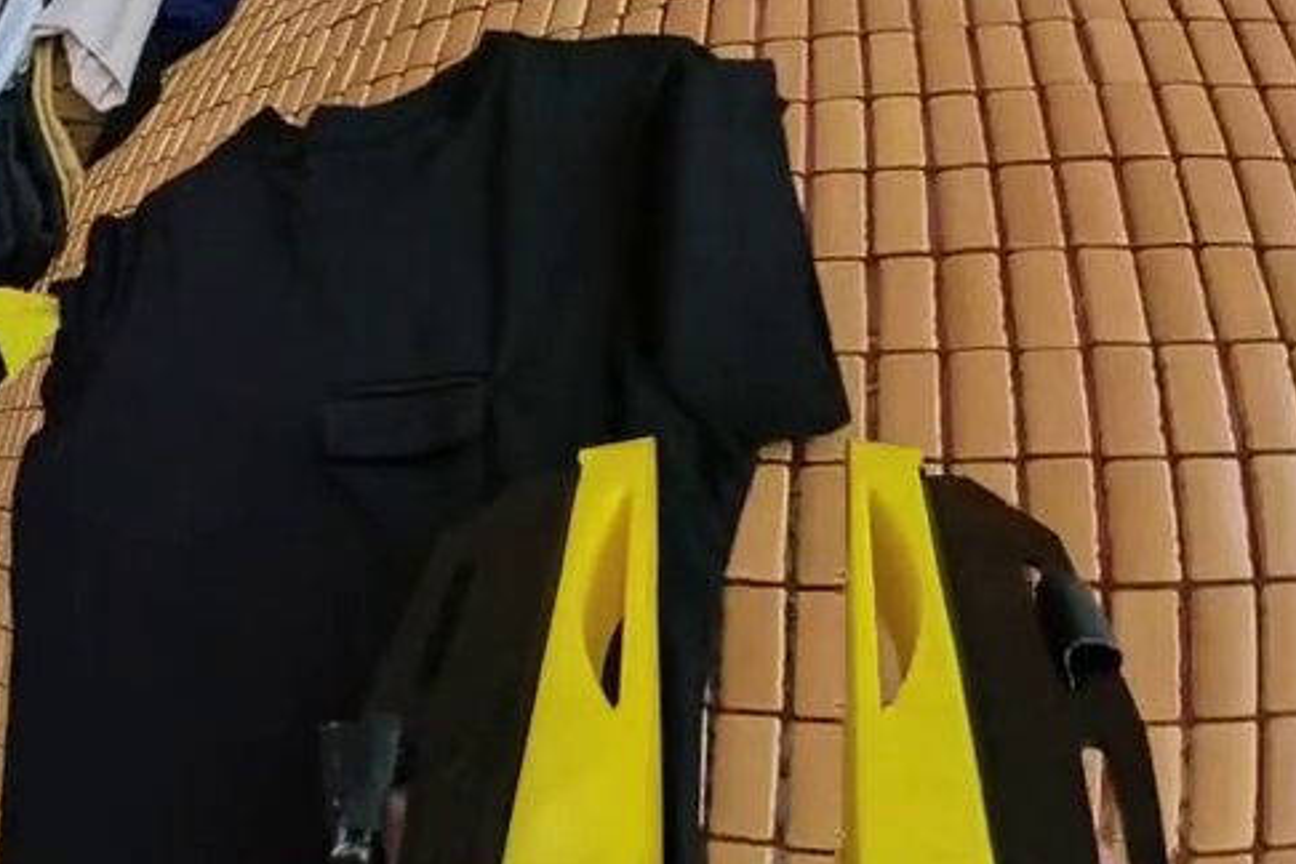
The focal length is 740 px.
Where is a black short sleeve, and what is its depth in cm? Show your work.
Position in the image: (737, 310)
Opposite edges: (652, 267), (806, 233)
Size in pixels = √((806 − 652)² + (267 − 233)²) = 158 px
Actual size ≈ 5.8 cm
Distance = focal length × actual size / size in pixels = 740 × 5.8 / 158 = 27.2 cm
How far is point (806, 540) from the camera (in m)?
0.239
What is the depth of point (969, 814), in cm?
6.4
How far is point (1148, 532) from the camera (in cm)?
21.3
